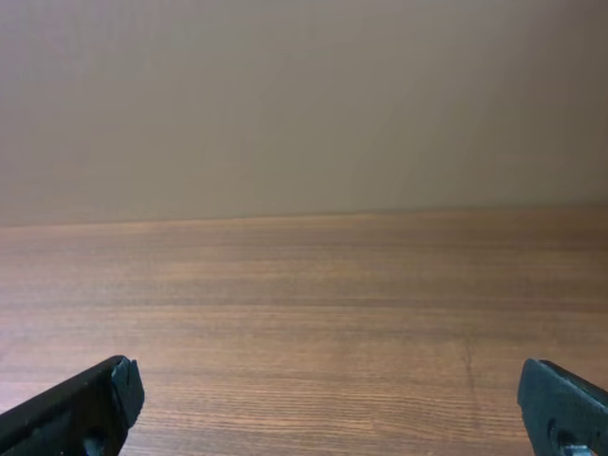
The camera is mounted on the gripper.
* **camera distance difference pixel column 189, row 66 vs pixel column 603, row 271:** 5.5 inches
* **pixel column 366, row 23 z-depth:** 19.9 inches
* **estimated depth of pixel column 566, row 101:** 20.2 inches
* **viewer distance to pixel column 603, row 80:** 19.4 inches
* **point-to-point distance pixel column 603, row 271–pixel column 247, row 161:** 18.7 inches
